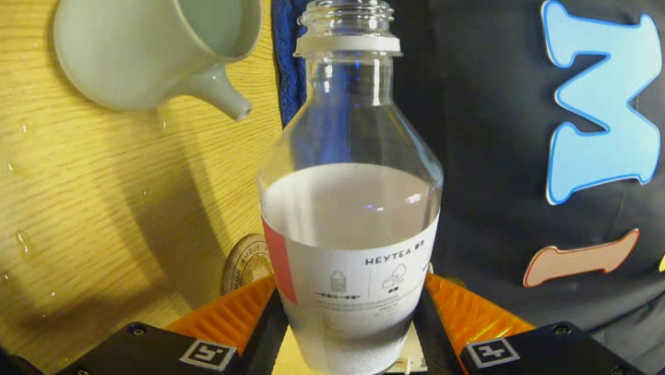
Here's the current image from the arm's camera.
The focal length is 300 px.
The camera depth at the spot at (472, 20) is 30 centimeters.
The spot at (415, 108) is at a depth of 39 centimeters.
The range from the camera to the spot at (317, 293) is 8 centimeters.
